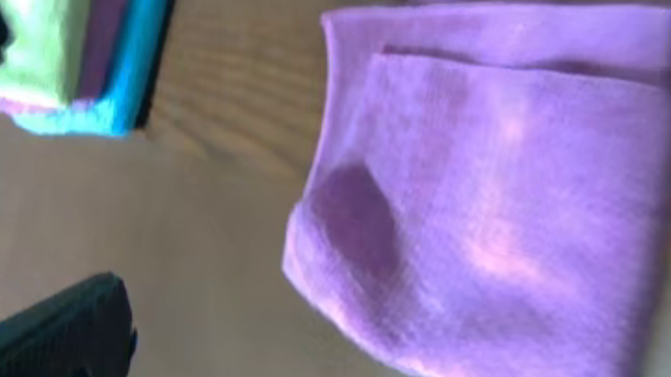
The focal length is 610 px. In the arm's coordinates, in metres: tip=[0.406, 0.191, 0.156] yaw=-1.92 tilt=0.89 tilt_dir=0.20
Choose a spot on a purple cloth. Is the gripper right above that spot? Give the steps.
Purple cloth: at (482, 220)
Going straight down, the gripper lands at: (640, 305)
Offset right in the image ≈ -0.058 m
Offset up in the image ≈ 0.032 m
Image right, in the arm's axes = (cos(yaw), sin(yaw)) = (cos(-1.92), sin(-1.92)) = (-0.342, -0.940)
Image up, in the arm's axes = (-sin(yaw), cos(yaw)) = (0.940, -0.342)
Move = offset right * image right + offset up * image up = -0.058 * (-0.342, -0.940) + 0.032 * (0.940, -0.342) = (0.050, 0.044) m
Target = tip + move = (0.406, 0.191) + (0.050, 0.044) = (0.456, 0.235) m
Length of the move = sqrt(0.050^2 + 0.044^2) = 0.067 m
Lined up (within 0.02 m)? 0.067 >= 0.02, so no
